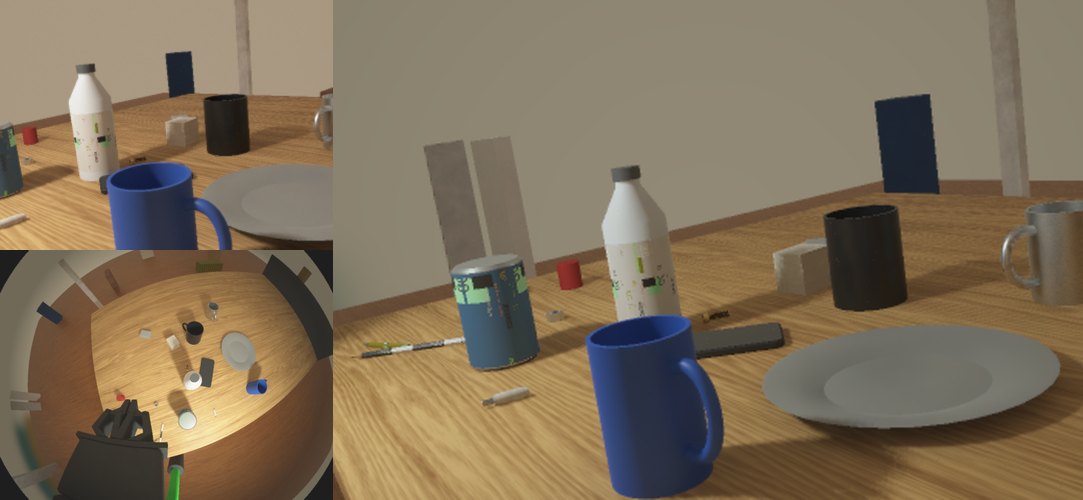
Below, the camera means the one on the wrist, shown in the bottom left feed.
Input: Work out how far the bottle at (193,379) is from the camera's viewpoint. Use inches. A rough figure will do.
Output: 14
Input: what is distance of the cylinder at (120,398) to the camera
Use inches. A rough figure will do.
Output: 21
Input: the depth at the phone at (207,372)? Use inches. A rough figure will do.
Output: 21
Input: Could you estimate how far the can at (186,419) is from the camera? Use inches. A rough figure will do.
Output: 16
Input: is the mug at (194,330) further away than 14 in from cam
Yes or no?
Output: yes
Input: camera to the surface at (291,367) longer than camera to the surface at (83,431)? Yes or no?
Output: no
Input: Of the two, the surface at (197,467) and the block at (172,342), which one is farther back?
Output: surface at (197,467)
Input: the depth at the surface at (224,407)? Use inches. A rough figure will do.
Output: 20
